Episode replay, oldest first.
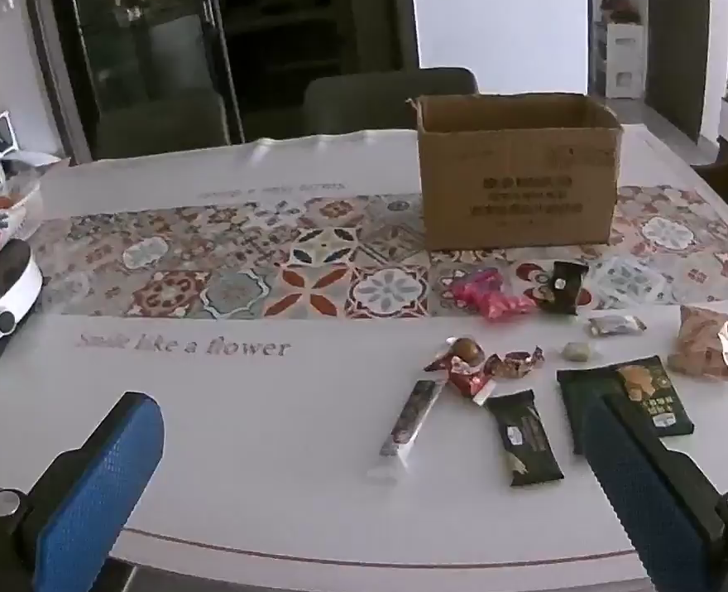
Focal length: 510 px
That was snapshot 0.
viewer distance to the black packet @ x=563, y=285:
19.8 inches
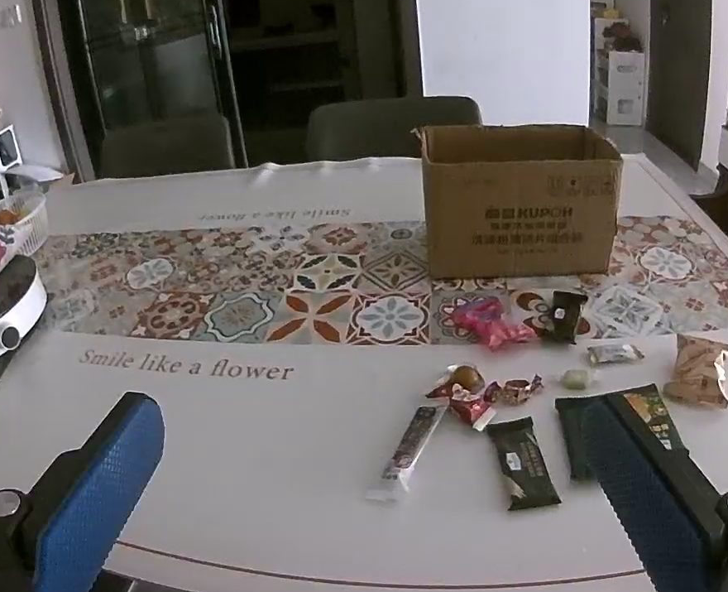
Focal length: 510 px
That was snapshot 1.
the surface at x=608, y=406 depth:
4.0 inches
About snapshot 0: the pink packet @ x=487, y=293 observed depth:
19.1 inches
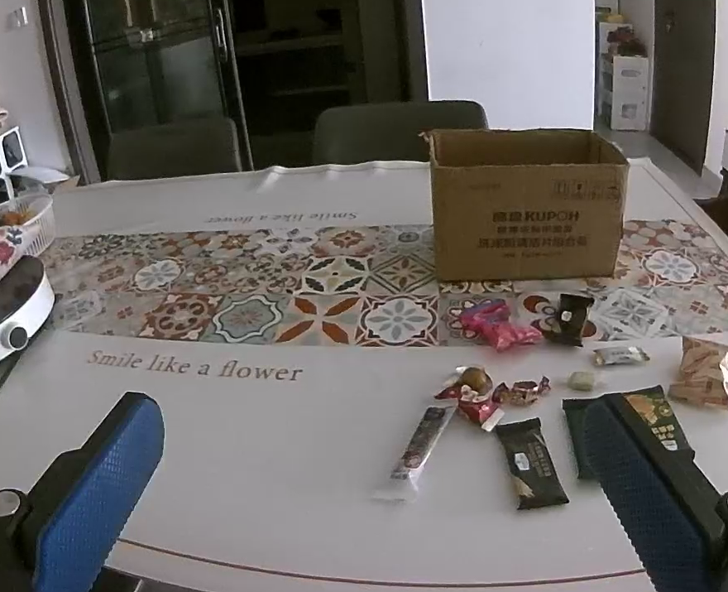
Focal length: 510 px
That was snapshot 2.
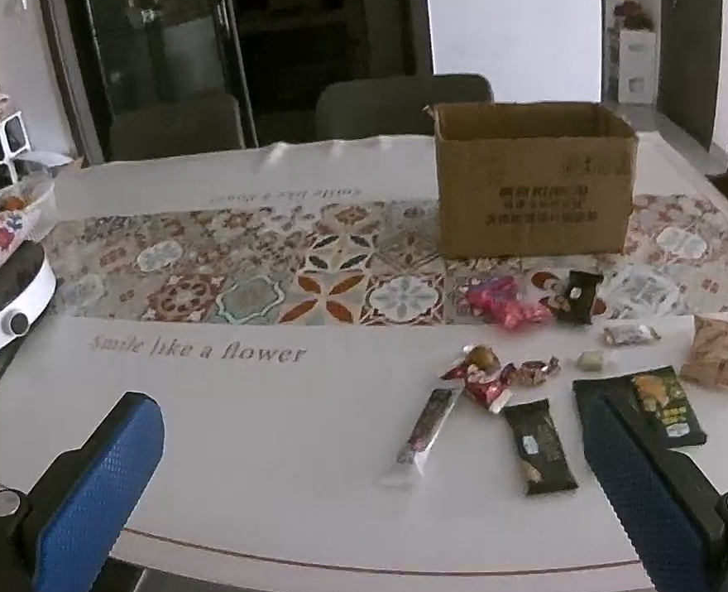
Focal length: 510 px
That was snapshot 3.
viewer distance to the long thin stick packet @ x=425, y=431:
15.1 inches
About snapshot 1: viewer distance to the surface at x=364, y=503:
14.4 inches
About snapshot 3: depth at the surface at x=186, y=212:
31.8 inches
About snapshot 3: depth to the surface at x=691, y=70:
101.6 inches
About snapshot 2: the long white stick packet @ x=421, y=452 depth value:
15.3 inches
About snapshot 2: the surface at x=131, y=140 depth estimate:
43.5 inches
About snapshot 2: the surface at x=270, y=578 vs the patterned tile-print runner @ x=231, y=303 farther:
the patterned tile-print runner @ x=231, y=303
